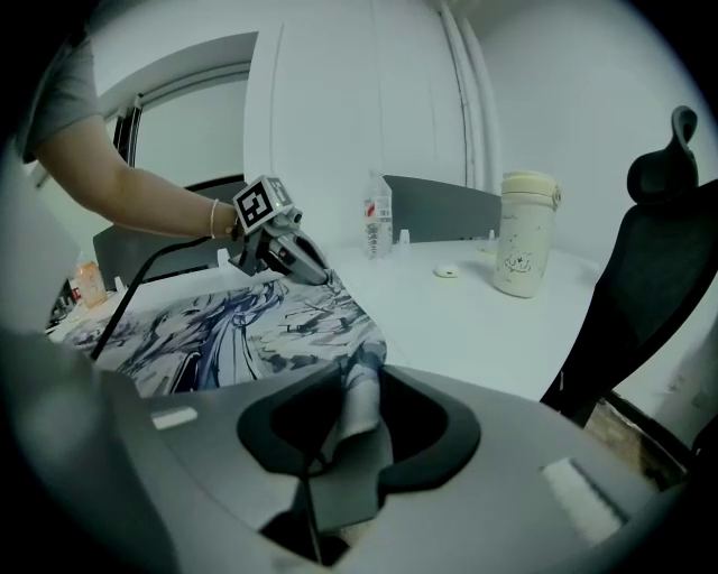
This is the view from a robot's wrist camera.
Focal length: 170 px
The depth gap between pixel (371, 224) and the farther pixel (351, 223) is 249 millimeters.
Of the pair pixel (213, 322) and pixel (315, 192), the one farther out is pixel (315, 192).
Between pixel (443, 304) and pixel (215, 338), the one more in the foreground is pixel (215, 338).
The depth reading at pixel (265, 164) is 469 millimeters.
